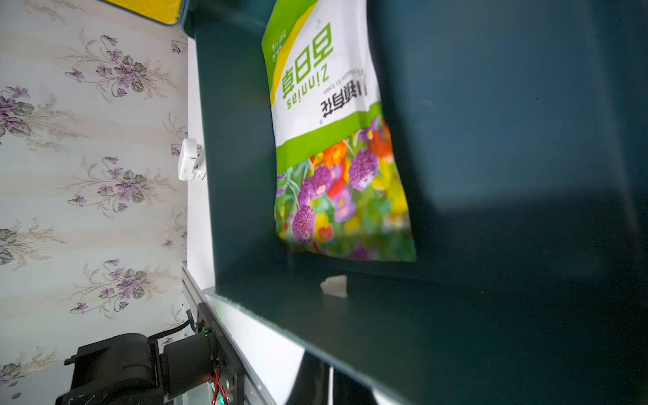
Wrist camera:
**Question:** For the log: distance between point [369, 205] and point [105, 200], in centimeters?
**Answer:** The distance is about 61.8 cm.

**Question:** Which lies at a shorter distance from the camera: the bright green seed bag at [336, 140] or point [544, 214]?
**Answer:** The closer one is point [544, 214].

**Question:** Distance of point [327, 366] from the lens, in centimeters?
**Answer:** Around 6.6 cm.

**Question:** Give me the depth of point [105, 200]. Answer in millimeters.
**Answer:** About 482 mm from the camera.

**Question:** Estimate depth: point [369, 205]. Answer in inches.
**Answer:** 4.1 in from the camera.

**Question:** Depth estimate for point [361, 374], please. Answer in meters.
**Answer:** I'd say 0.050 m.

